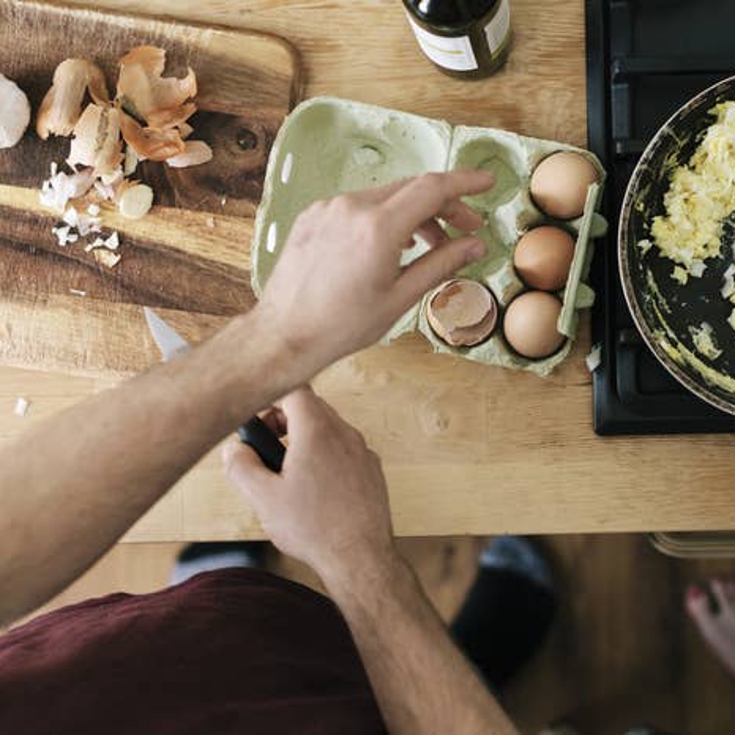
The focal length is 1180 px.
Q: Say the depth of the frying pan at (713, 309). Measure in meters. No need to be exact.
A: 0.82
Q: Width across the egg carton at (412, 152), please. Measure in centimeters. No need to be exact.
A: 16
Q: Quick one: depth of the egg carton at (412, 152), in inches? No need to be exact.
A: 33
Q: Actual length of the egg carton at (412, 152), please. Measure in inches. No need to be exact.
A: 9
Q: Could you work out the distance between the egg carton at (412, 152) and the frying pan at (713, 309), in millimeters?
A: 243
